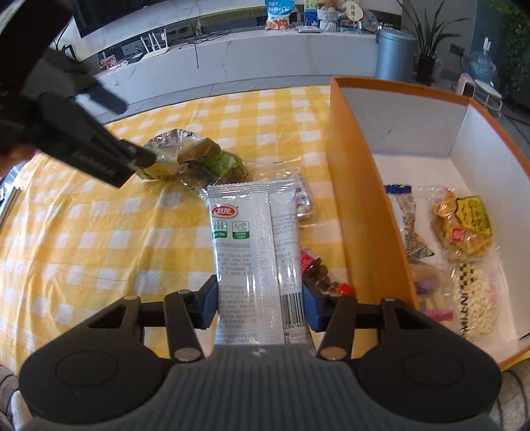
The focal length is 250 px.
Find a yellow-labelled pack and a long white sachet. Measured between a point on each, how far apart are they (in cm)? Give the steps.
Yellow-labelled pack: at (464, 225), depth ≈ 20.0 cm
Long white sachet: at (255, 232), depth ≈ 14.1 cm
Offset in the image plane ≈ 21.9 cm
Depth offset = 20.0 − 14.1 = 5.9 cm
Straight-line distance = √(offset in the image plane² + depth offset²) = √(21.9² + 5.9²) = 22.7 cm
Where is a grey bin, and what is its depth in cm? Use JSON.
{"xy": [394, 53], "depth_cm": 103.2}
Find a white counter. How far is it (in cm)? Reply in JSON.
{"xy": [232, 50], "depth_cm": 124.8}
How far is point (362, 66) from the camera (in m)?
1.296
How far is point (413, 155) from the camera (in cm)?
30.5
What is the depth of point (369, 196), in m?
0.153
